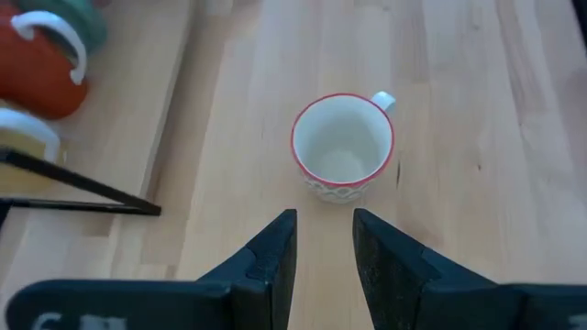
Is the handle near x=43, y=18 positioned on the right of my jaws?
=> nope
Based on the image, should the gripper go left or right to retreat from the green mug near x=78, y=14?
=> right
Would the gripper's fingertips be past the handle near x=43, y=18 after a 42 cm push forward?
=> yep
